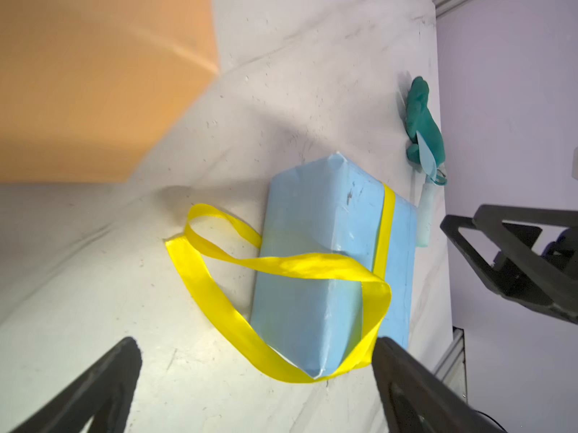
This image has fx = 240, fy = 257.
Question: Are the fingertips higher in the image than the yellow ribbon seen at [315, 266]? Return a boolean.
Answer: false

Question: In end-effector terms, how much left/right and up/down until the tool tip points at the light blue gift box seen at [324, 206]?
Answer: right by 43mm, up by 19mm

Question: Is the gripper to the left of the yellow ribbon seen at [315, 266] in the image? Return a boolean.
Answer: true

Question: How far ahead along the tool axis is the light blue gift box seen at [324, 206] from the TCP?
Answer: 84mm

